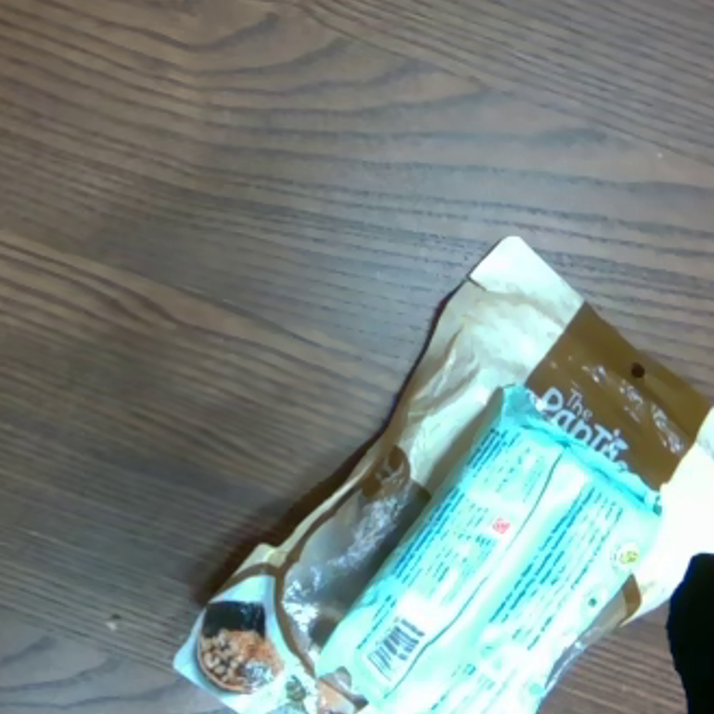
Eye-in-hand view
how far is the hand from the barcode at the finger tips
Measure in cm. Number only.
18.1
